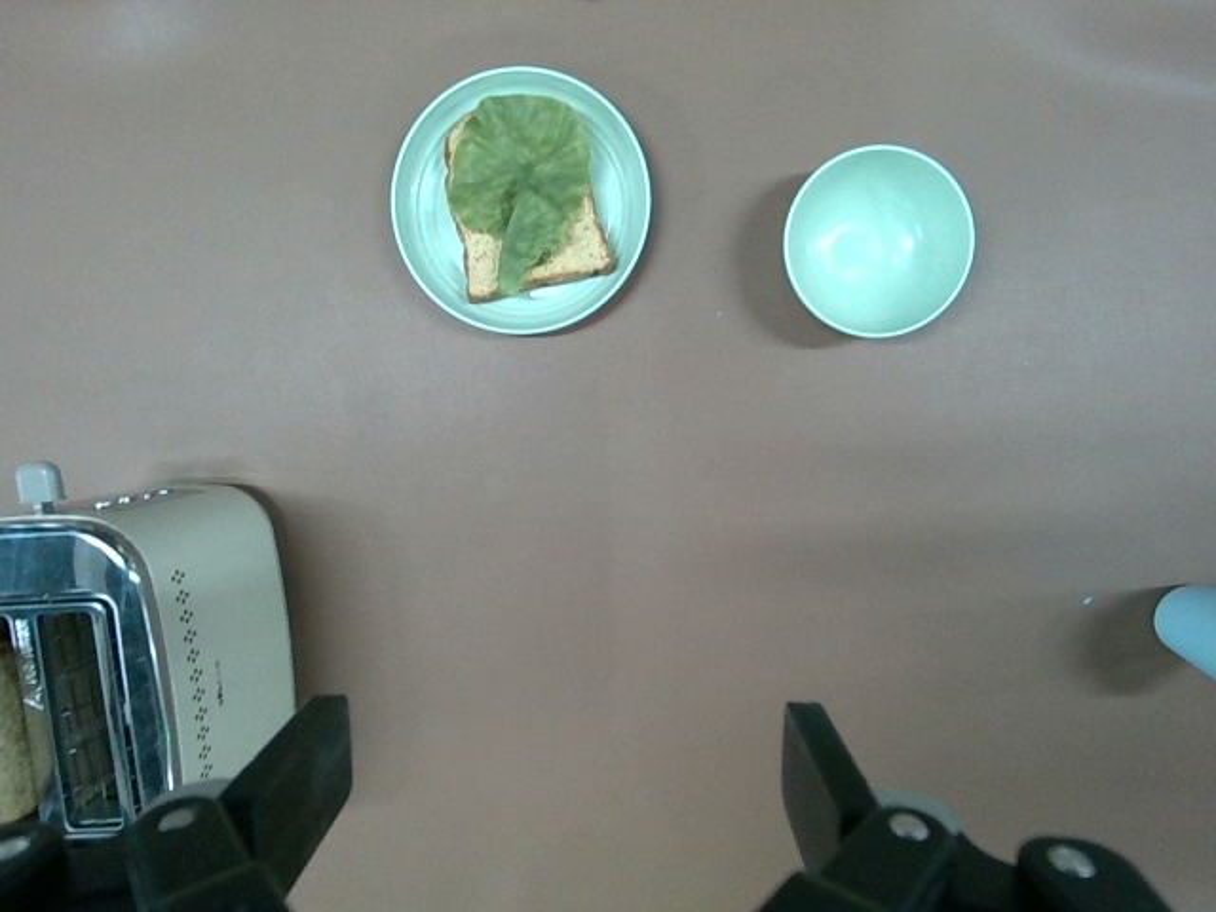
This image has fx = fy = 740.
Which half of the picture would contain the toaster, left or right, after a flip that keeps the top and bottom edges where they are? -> Right
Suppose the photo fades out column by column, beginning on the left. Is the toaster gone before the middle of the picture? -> Yes
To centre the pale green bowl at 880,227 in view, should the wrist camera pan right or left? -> Right
